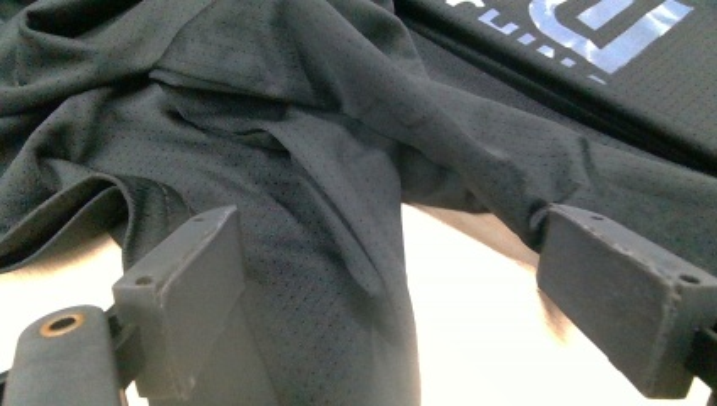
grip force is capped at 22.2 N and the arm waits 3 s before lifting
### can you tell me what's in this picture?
a robot gripper's two grey fingers are over crumpled dark mesh fabric on a bright surface, with some pale printed lettering on dark material at the top right.

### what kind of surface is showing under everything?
it's a pale, brightly lit flat surface.

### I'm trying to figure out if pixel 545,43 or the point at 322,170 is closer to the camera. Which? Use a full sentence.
Weighing pixel 545,43 against the point at 322,170 for camera distance, the nearer is the point at 322,170.

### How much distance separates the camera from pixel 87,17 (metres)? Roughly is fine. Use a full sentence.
The estimated depth of pixel 87,17 from the camera is 0.15 metres.

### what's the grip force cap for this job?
the grip force is capped at 22.2 N.

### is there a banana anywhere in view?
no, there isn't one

